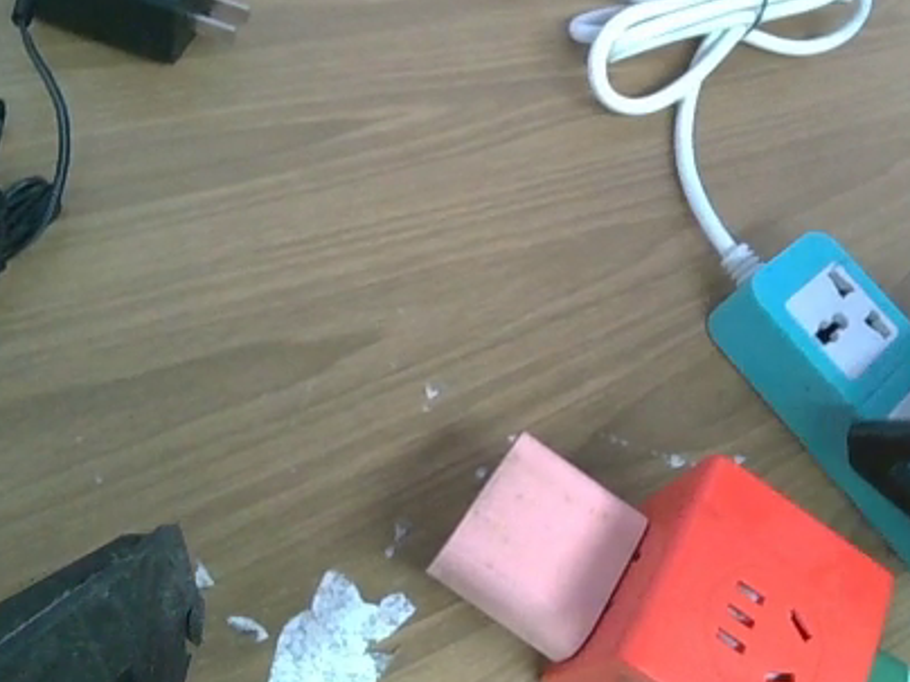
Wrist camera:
Query: To slide the teal power strip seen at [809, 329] away from the pink block seen at [539, 550], which way do I push it, right or left, from the camera's view?
Result: right
Query: Relative to the teal power strip, is the camera's pointing error a rightward one?
Result: no
